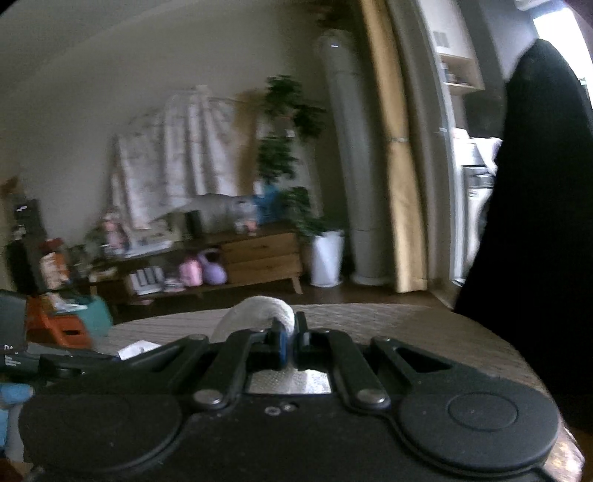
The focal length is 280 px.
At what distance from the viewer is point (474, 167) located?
1373 millimetres

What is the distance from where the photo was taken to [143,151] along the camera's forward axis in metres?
1.844

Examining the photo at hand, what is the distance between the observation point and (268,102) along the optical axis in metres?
1.647

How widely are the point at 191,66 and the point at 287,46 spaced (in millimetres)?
766

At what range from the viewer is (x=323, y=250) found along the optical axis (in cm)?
185.6

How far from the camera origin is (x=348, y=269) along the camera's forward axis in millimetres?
2094

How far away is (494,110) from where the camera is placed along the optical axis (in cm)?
152.3

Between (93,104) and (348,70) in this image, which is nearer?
(348,70)

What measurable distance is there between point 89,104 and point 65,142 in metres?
0.445

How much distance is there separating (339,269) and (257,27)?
2013mm

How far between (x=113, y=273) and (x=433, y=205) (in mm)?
2403

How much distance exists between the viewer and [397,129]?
1.400 metres

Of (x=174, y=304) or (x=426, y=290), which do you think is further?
(x=174, y=304)

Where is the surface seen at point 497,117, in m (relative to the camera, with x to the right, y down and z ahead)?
(1.621, -1.066, 1.513)

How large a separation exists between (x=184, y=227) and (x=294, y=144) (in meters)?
1.061

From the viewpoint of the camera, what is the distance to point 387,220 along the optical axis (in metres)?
1.698

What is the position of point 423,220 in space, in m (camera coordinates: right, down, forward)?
(0.809, -0.203, 1.543)

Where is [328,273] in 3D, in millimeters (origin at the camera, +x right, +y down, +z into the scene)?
(262, 142, 1934)

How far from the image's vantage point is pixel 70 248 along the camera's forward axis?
208.0 cm

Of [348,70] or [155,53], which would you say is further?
[155,53]

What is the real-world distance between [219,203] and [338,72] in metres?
1.313
